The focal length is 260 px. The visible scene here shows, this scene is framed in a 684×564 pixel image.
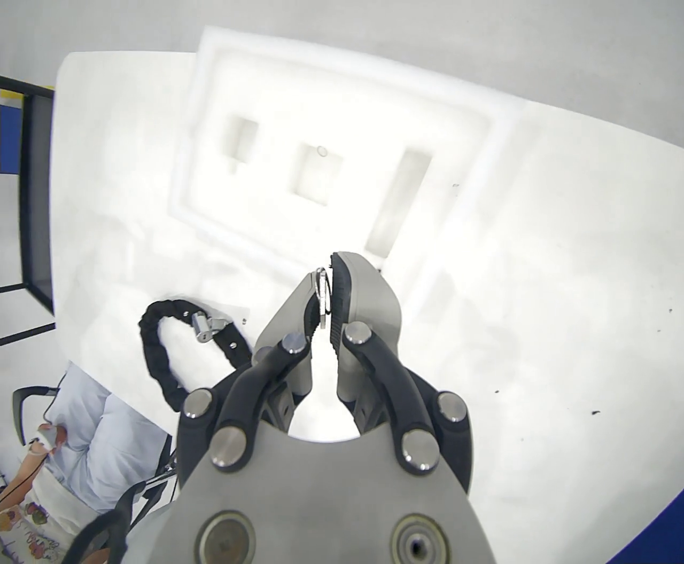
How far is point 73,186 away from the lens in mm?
423

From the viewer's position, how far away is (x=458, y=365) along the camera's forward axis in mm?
267

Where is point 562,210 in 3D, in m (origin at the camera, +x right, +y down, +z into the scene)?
(0.205, -0.055, 0.212)

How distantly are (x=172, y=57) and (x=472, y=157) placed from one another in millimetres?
384

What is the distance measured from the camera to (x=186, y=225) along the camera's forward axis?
35.1 cm

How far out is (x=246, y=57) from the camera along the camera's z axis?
0.237 m

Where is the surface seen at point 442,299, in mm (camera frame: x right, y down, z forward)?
(113, 29, 261)

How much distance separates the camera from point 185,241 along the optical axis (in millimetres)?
357

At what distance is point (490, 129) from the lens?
0.633 feet

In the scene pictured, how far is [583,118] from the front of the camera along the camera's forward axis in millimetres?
193

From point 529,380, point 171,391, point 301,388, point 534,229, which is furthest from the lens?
point 171,391

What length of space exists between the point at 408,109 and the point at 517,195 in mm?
125

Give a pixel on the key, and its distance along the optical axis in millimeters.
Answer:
(321, 297), 114 millimeters

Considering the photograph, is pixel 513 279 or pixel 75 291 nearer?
pixel 513 279

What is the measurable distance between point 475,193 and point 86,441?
1.169 m

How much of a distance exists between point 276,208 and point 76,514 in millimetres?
1083

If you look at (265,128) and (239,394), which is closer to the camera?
(239,394)

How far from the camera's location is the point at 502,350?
0.250m
